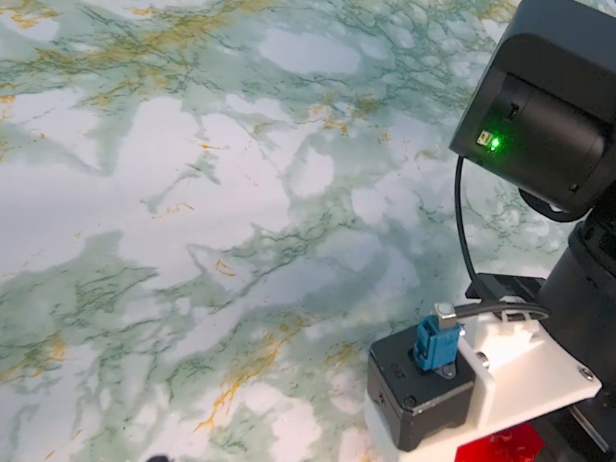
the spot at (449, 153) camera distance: 39 cm.
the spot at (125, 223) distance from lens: 27 cm.
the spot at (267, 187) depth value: 31 cm.
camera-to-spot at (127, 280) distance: 26 cm.
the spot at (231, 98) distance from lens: 32 cm.
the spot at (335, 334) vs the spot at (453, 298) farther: The spot at (453, 298).
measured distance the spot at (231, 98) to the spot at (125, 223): 11 cm.
